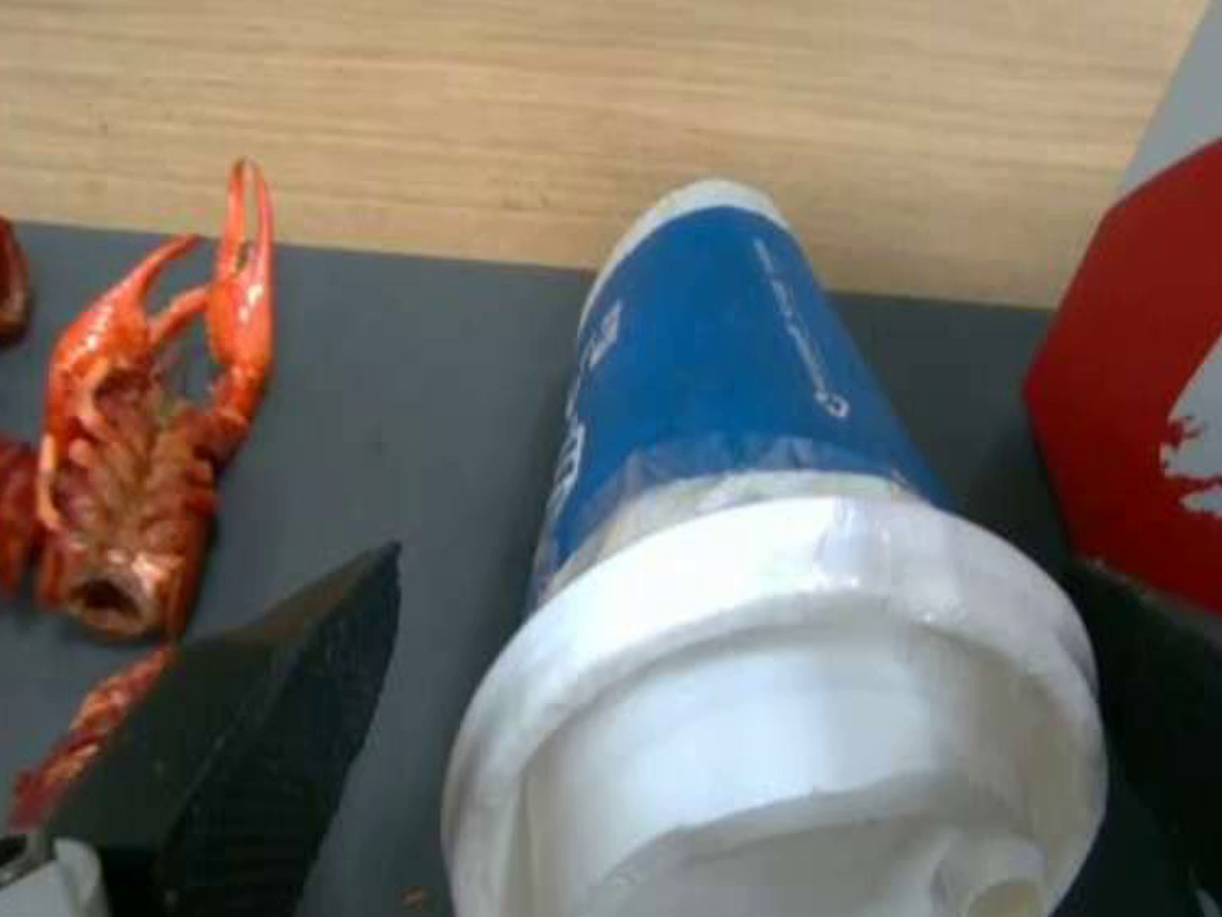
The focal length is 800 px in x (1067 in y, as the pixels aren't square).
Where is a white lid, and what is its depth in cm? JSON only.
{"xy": [772, 797], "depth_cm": 8.1}
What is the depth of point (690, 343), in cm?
12.5
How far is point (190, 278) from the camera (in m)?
0.234
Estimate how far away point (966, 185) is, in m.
0.299
